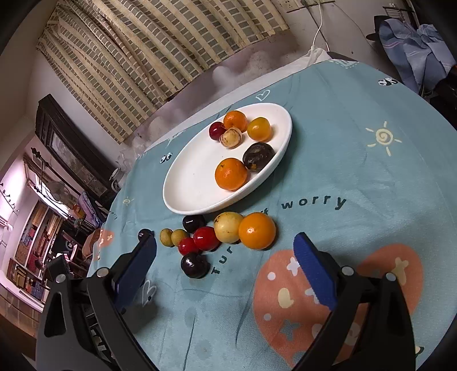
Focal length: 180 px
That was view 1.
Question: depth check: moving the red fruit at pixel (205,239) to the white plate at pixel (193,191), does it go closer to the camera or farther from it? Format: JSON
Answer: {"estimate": "farther"}

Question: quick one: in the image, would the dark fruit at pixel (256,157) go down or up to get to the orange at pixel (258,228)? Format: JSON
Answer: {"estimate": "down"}

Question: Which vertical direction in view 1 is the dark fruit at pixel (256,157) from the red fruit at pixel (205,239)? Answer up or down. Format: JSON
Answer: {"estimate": "up"}

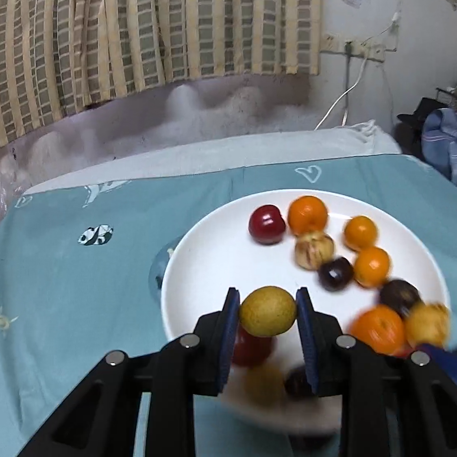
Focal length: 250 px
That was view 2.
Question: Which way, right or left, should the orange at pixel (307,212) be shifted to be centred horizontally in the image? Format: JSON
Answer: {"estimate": "left"}

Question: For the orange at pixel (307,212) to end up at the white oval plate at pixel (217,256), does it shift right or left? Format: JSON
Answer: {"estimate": "left"}

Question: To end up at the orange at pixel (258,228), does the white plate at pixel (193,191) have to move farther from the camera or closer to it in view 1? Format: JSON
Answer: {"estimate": "closer"}

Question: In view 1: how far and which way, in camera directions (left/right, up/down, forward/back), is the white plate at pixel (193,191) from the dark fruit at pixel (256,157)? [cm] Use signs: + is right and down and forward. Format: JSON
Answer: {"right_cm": -10, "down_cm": 5, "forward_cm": 9}

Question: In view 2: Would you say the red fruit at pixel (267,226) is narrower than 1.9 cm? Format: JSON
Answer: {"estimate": false}

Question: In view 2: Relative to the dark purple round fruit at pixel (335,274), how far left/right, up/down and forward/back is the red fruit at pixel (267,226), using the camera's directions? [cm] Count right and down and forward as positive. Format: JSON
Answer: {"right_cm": -6, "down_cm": -4, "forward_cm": 4}

